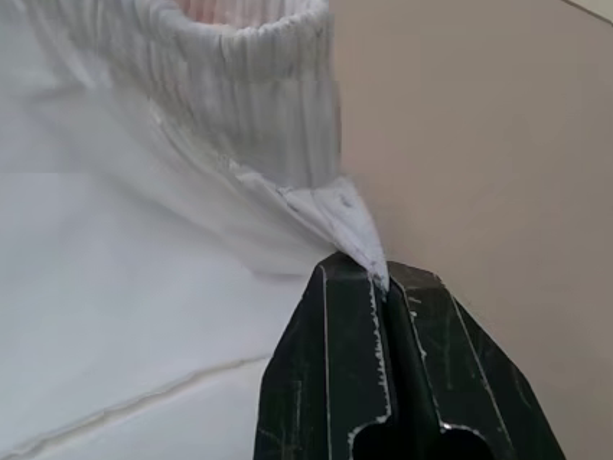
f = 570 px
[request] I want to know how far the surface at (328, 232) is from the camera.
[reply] 8.4 centimeters
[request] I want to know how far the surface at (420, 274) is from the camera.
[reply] 7.9 centimeters
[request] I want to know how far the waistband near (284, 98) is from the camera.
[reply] 8.3 centimeters
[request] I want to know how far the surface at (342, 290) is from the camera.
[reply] 7.4 centimeters
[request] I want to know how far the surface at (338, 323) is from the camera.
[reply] 6.8 centimeters
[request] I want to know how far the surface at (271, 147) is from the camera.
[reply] 8.8 centimeters
